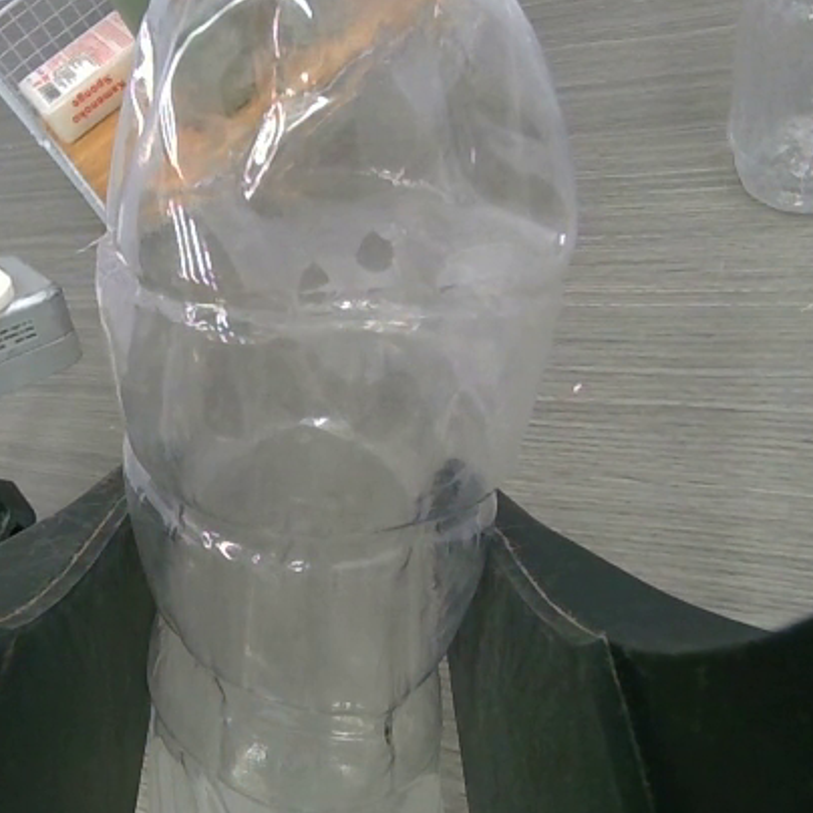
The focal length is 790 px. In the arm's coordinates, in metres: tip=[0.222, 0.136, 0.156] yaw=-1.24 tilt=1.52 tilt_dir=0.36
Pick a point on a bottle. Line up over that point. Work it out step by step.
Bottle: at (331, 260)
Going straight down, the gripper lands at: (487, 680)
Error right in the image ≈ 0.033 m (measured in the arm's xy plane; from this camera angle, the point appears left of the landing spot)
Error up in the image ≈ -0.019 m (measured in the arm's xy plane; from this camera angle, the point appears above the landing spot)
Image right, in the arm's axes = (cos(yaw), sin(yaw)) = (cos(-1.24), sin(-1.24)) = (0.325, -0.946)
Image up, in the arm's axes = (-sin(yaw), cos(yaw)) = (0.946, 0.325)
Move = error right × image right + error up × image up = 0.033 × (0.325, -0.946) + (-0.019) × (0.946, 0.325) = (-0.007, -0.037) m
Target = tip + move = (0.222, 0.136) + (-0.007, -0.037) = (0.215, 0.099) m
Distance to move = √((-0.007)² + (-0.037)²) = 0.038 m
Already lined up (within 0.02 m)? 0.038 ≥ 0.02, so no
